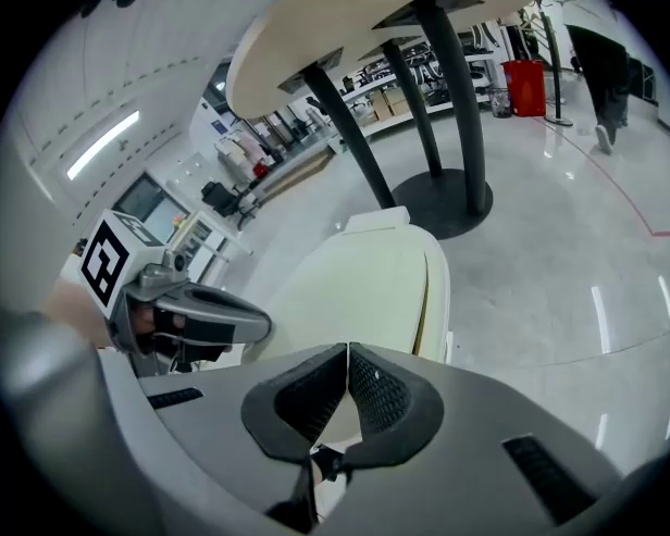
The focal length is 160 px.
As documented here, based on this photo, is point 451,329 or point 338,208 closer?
point 451,329

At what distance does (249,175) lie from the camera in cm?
369.6

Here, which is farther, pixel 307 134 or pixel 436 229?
pixel 307 134

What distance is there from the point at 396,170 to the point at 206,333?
1.34 m

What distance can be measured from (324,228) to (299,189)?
135.8 centimetres

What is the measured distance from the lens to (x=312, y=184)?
1.93 m

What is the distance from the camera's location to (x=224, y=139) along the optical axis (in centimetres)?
297.6

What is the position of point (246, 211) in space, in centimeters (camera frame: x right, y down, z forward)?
(-181.3, -113.7, 302.1)

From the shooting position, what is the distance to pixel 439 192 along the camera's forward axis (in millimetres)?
694

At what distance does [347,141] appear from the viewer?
52.1 cm

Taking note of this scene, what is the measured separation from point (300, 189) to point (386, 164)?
4.260ft

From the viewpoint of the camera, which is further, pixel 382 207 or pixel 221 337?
pixel 382 207

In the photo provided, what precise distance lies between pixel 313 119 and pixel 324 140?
16.870 ft

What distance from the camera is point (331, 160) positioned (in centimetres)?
215.6

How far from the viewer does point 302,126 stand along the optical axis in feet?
17.44

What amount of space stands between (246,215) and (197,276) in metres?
1.68

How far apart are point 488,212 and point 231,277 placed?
2372 millimetres

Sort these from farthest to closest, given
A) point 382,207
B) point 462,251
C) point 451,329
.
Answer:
point 382,207, point 462,251, point 451,329

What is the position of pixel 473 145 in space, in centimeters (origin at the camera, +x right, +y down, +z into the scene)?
(41.2, -37.2, 31.8)

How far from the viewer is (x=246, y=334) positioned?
132 mm

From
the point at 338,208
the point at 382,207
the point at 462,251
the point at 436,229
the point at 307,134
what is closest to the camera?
the point at 462,251

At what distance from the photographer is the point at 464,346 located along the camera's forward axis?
1.207 ft

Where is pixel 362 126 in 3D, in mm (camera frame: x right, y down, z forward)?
(348, -1917, 1766)
